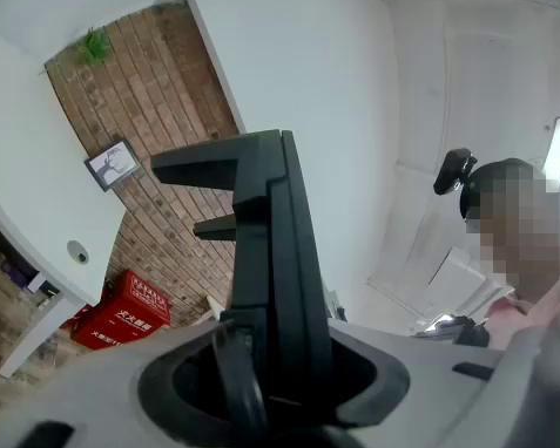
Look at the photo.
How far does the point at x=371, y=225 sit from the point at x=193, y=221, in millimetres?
roughly 1973 millimetres
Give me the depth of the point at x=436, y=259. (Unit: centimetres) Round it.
Estimated at 199 centimetres.
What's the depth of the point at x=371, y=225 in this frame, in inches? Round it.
It's about 81 inches away.
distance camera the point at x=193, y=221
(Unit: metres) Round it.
The depth is 0.93 metres.
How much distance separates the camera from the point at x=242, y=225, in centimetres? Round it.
10 centimetres or so.
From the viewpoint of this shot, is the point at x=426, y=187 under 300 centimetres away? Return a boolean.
true
